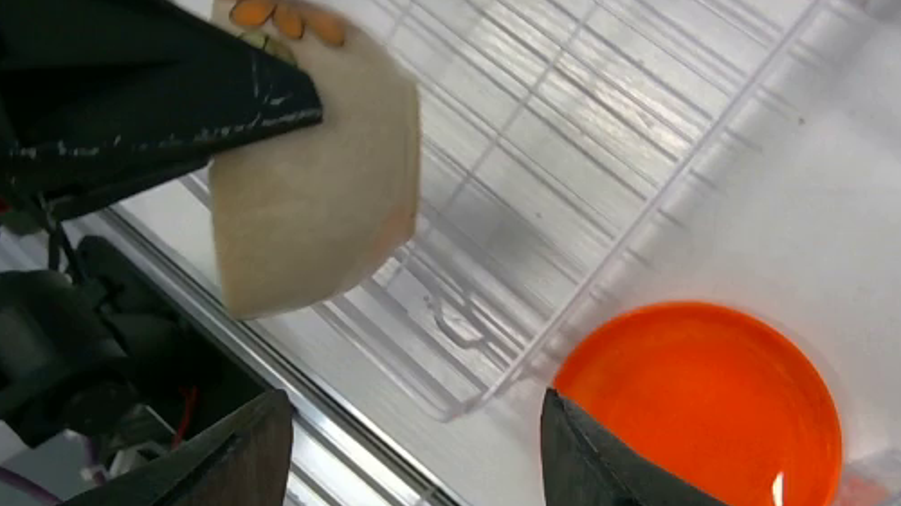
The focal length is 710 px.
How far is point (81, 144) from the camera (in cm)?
16.8
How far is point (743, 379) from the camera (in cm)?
37.0
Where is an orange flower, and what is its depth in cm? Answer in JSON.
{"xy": [292, 13], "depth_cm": 21.5}
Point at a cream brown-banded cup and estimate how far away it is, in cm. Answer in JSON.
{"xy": [312, 202], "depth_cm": 21.0}
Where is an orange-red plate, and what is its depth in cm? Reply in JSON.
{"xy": [698, 386], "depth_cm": 37.9}
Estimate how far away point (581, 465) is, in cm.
10.4
